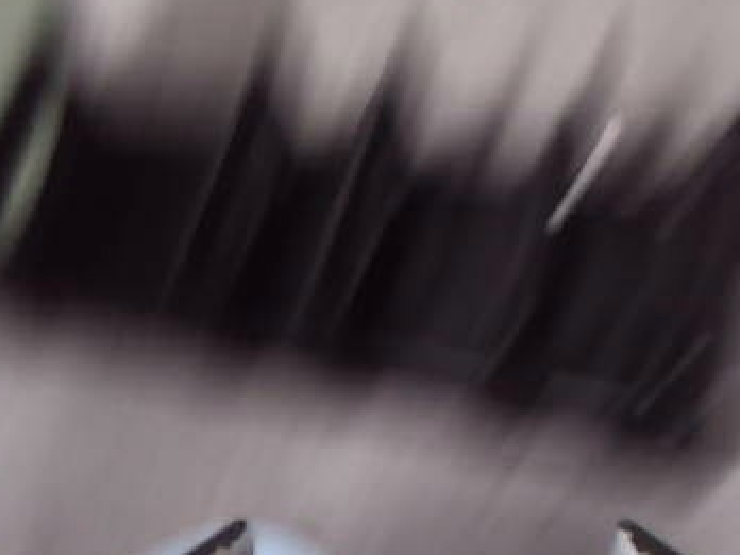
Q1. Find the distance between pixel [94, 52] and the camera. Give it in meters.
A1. I'd say 0.539 m.

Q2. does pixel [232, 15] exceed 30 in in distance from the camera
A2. no

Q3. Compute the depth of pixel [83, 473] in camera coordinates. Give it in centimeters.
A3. 42.0 cm, roughly.

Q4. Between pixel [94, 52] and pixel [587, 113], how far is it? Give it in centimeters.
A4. Around 27.4 cm.

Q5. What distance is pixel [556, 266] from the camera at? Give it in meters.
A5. Approximately 0.371 m.

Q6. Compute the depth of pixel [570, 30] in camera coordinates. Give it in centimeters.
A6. Close to 44.2 cm.

